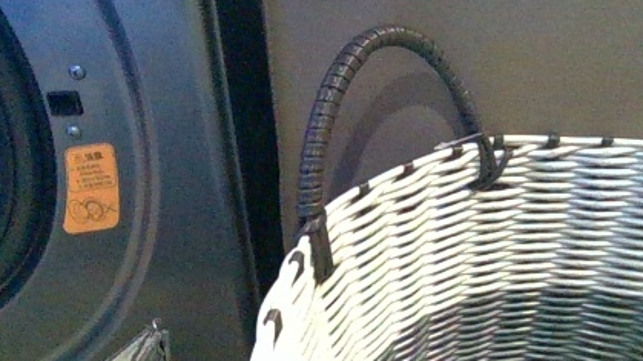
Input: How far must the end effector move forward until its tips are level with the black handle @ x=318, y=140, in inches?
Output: 7.0 inches
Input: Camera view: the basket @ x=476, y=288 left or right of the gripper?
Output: Right
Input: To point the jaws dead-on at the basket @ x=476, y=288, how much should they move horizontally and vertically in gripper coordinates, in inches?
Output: Right by 3.0 inches, then down by 7.7 inches
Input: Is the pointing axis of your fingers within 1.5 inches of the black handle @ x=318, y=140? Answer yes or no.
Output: No
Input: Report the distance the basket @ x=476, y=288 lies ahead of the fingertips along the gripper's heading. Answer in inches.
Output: 10.3 inches
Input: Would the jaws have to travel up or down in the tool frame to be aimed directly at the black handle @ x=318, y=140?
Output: Down
